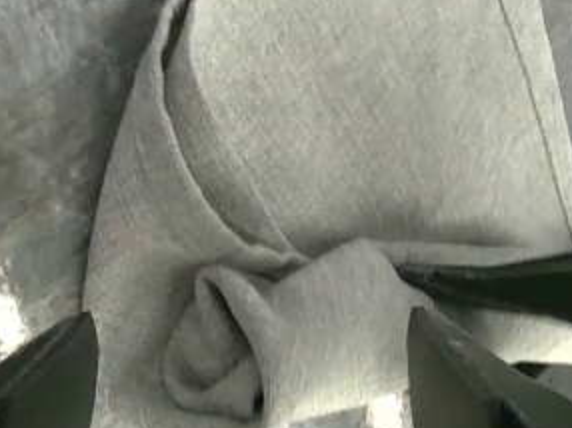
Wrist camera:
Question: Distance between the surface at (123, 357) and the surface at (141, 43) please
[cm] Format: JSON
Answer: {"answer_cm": 8}

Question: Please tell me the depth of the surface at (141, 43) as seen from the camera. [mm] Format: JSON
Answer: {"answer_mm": 176}

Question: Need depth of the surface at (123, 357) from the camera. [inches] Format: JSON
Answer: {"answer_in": 8}

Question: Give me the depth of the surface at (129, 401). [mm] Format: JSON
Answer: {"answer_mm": 196}

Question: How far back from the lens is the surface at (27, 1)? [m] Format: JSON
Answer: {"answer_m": 0.16}

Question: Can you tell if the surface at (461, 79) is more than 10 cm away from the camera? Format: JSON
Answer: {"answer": true}

